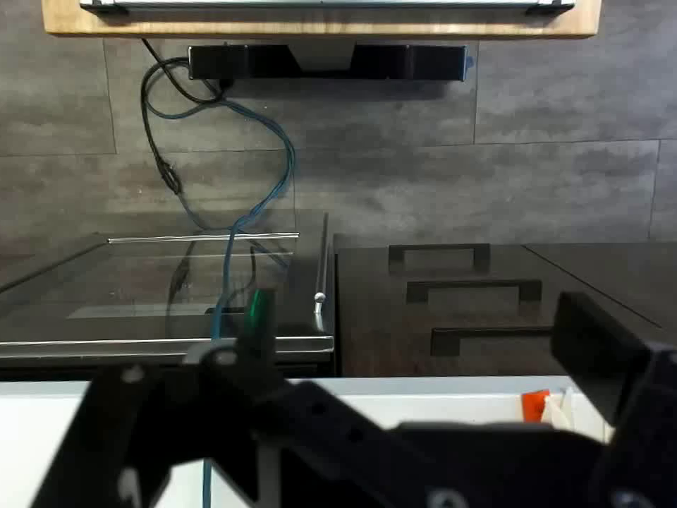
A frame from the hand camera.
### How far is the spot at pixel 190,136 located from the spot at pixel 404,116? Report lengths in meters.
approx. 0.57m

### How far is the spot at pixel 232,50 located from the spot at pixel 642,351? Report lengths in meters.
approx. 1.27m

### How far is the spot at pixel 382,129 located from the spot at pixel 521,166? Report lengths in meters.
approx. 0.37m

### Please tell me the depth of the spot at pixel 521,166 as seen from the camera. Report lengths in meters.
approx. 1.37m

